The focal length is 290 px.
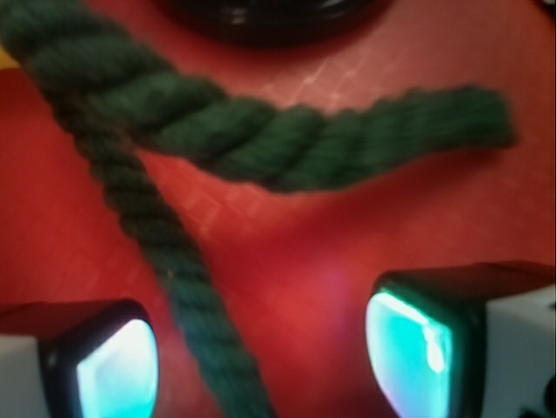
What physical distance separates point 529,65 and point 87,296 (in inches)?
5.82

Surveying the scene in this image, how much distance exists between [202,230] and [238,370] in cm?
3.6

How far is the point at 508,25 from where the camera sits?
8.0 cm

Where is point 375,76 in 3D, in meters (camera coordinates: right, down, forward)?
(0.031, -0.039, 0.079)

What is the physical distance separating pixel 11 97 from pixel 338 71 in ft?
0.34

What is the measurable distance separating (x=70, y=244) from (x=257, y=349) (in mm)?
59

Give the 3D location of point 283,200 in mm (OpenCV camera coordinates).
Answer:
(5, -3, 77)

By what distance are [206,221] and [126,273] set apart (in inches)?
1.02

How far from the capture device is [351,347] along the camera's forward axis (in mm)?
72

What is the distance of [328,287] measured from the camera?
74mm

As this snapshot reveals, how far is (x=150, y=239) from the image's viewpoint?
6.9 cm

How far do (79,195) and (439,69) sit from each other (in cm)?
11.0

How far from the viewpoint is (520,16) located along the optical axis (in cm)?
8.0

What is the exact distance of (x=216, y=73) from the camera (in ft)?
0.27

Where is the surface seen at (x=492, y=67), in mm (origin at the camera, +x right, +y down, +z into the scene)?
(68, -43, 78)

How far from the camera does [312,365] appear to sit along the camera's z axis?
0.235 feet

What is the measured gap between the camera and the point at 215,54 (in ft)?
0.27

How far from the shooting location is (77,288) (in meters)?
0.08
